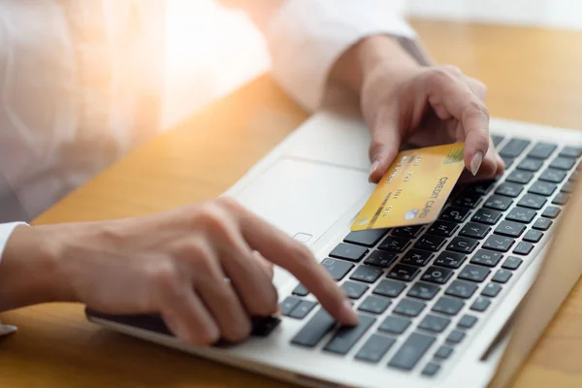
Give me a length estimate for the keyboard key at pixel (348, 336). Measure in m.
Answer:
0.032
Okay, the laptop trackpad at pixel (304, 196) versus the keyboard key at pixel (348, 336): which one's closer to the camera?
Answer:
keyboard key
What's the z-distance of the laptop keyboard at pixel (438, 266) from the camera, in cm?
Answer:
71.6
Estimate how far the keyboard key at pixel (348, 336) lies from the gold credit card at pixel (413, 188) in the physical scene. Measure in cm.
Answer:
13.5
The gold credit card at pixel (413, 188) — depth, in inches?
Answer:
29.9
